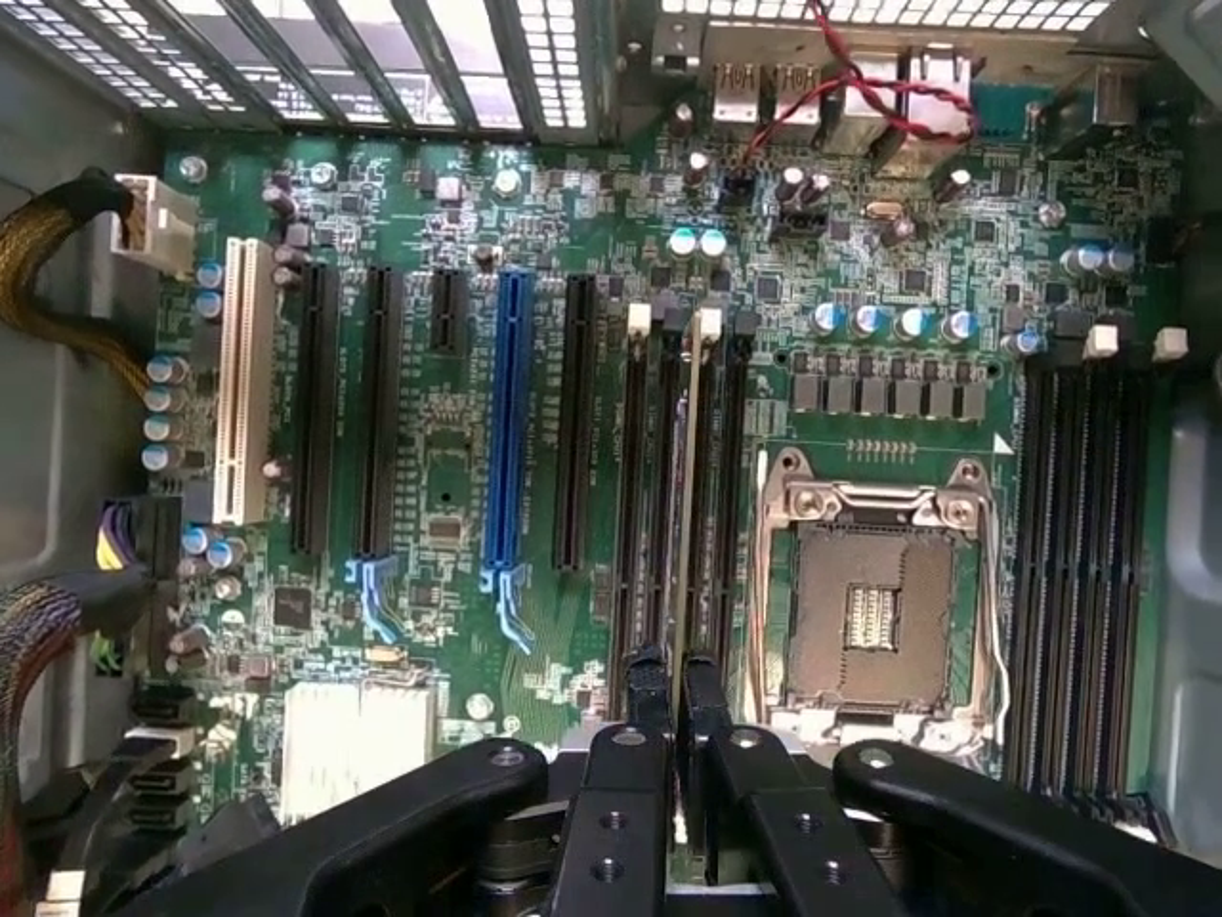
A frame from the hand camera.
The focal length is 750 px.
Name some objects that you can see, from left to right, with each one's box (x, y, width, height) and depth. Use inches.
1. multicolored cable bundle: [0, 564, 153, 353]; 6.4 in
2. green motherboard: [164, 86, 1014, 734]; 9.1 in
3. white expansion slot: [212, 239, 63, 286]; 8.7 in
4. black memory slot: [290, 264, 50, 294]; 9.0 in
5. black memory slot: [355, 267, 50, 291]; 8.9 in
6. black expansion slot: [430, 269, 40, 86]; 8.9 in
7. blue expansion slot: [481, 269, 54, 384]; 8.7 in
8. black memory slot: [554, 275, 42, 296]; 8.8 in
9. black memory slot: [609, 338, 40, 380]; 9.1 in
10. black memory slot: [642, 331, 40, 315]; 9.0 in
11. black memory slot: [684, 348, 36, 302]; 9.2 in
12. black expansion slot: [708, 313, 50, 359]; 9.1 in
13. red wire: [745, 0, 233, 162]; 8.1 in
14. black memory slot: [1037, 371, 53, 422]; 9.0 in
15. black memory slot: [1069, 369, 52, 424]; 8.9 in
16. black memory slot: [1100, 374, 53, 419]; 9.0 in

